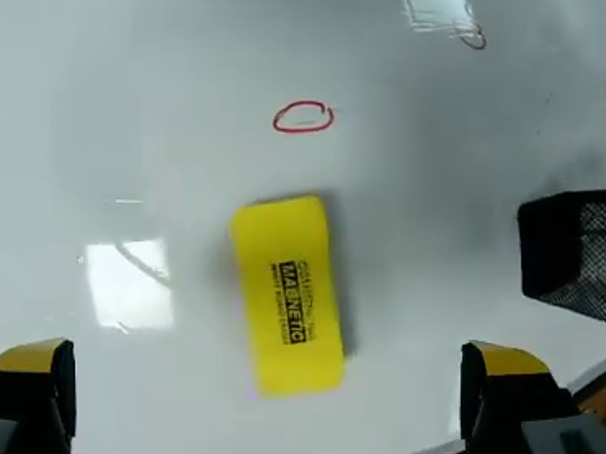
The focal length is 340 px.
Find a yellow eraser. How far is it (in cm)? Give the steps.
Pixel: (280, 239)
Endpoints: (246, 303), (333, 290)
Size in pixels = √((333 − 246)² + (303 − 290)²) = 88 px
True size ≈ 4.6 cm
Distance from the camera = focal length × true size / size in pixels = 340 × 4.6 / 88 = 17.8 cm
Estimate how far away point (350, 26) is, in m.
0.209
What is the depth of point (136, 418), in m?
0.196
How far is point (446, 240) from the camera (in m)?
0.202
